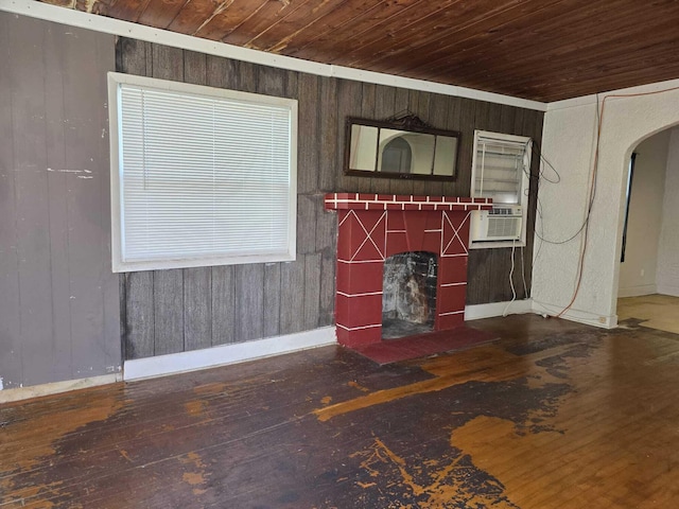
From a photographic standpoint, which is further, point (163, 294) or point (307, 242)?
point (307, 242)

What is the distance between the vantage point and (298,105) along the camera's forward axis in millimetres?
3982

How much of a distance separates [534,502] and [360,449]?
2.95 feet

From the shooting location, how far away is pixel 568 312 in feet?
18.0

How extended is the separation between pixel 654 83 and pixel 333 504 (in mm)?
4965

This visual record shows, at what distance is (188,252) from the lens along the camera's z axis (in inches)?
142

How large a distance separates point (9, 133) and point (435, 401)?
332cm

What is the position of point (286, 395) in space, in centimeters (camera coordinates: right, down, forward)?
(-37, 100, 321)

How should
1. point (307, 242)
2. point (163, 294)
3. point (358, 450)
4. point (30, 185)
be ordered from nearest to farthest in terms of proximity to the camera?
point (358, 450) < point (30, 185) < point (163, 294) < point (307, 242)

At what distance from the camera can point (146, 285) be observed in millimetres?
3445

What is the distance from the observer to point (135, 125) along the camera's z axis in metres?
3.28

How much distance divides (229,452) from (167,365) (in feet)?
4.38

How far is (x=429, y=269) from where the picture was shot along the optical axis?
5.04m

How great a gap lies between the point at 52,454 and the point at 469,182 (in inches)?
178

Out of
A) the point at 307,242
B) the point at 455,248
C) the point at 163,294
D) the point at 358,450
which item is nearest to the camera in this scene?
the point at 358,450

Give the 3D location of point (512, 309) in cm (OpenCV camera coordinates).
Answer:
(220, 69, 574)

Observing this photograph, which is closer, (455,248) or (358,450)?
(358,450)

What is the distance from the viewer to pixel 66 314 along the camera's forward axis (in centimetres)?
317

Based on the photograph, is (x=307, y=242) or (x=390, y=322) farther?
(x=390, y=322)

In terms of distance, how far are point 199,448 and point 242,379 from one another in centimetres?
98

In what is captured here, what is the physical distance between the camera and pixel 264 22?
122 inches

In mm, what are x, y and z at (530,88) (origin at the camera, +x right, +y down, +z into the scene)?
(2074, -1798, 4910)

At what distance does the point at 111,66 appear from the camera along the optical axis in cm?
315
